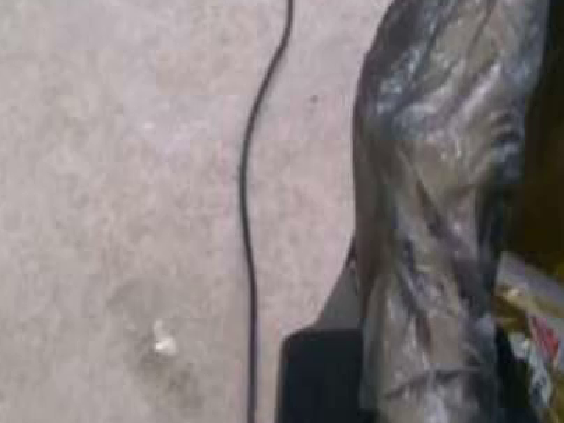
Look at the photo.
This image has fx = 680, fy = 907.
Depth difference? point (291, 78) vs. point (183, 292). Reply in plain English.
Close to 152 mm.
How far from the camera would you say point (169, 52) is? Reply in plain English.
Around 755 mm.
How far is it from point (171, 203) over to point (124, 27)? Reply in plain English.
Close to 218 mm.
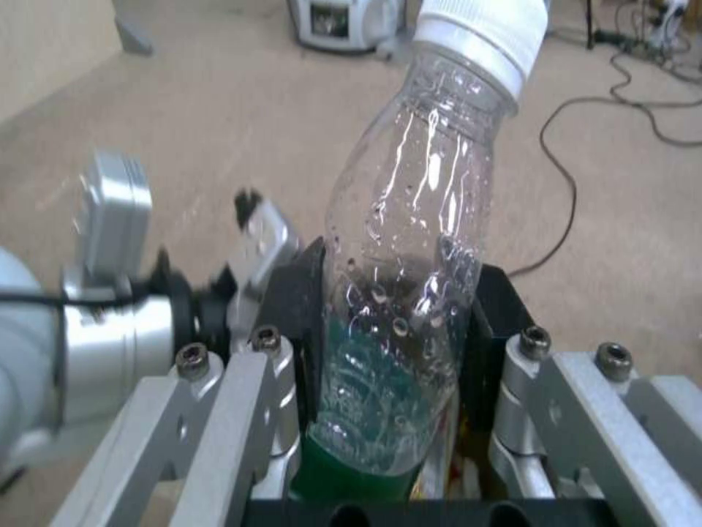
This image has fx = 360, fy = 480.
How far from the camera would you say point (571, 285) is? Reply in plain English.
Around 793 mm.
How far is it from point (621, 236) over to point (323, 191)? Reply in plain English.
Close to 758 mm.
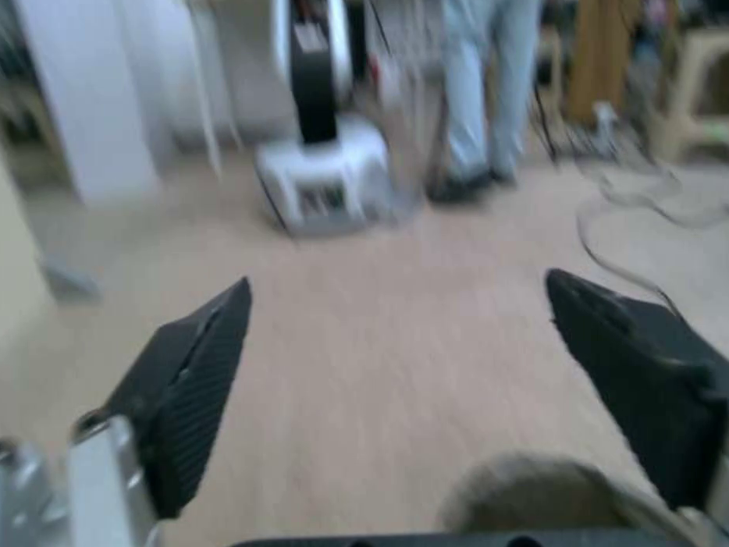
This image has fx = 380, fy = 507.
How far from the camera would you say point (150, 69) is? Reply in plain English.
Around 2156 mm.
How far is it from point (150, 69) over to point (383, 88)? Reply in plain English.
Close to 1427 mm.
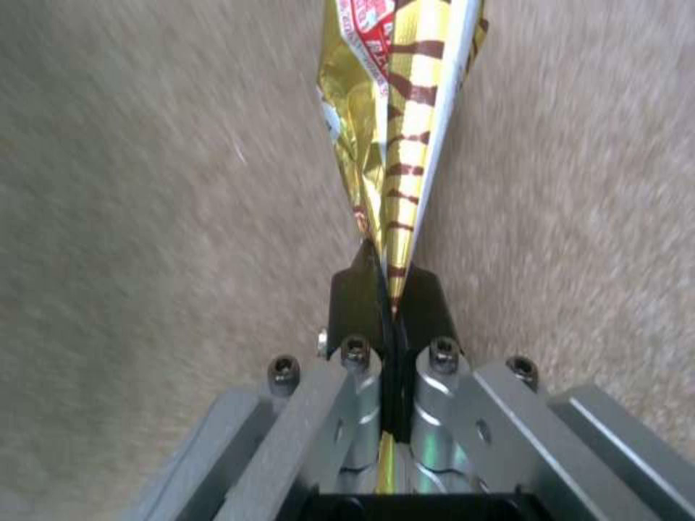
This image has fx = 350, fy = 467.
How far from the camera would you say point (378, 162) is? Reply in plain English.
Around 123 mm.
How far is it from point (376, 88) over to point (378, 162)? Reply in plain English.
Close to 19 mm.
